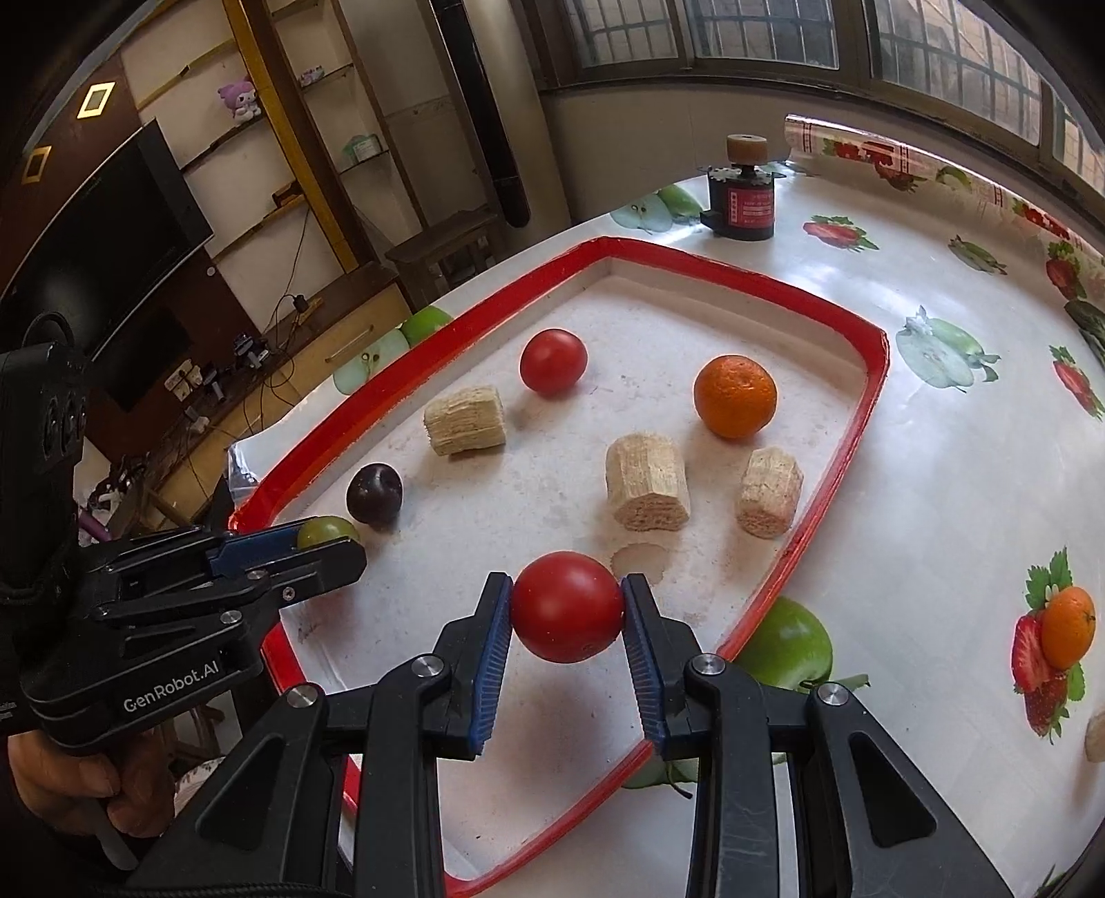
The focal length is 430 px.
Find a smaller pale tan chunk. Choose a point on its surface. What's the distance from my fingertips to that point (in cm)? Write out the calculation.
Where the fingertips would meet: at (567, 593), depth ≈ 12.9 cm
Smaller pale tan chunk: at (646, 478), depth ≈ 14.6 cm
Ahead = object depth - fingertip depth = 14.6 - 12.9 = 1.7 cm
Right of the fingertips ≈ 2.8 cm
Down from the fingertips ≈ -3.6 cm
Distance = sqrt(ahead^2 + right^2 + down^2) = sqrt(1.7^2 + 2.8^2 + (-3.6)^2) = 4.9 cm
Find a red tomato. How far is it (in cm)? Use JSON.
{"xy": [565, 599], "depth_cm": 10.6}
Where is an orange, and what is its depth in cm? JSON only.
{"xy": [734, 391], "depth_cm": 15.9}
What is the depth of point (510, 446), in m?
0.202
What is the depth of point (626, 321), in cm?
24.5
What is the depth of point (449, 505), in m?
0.188
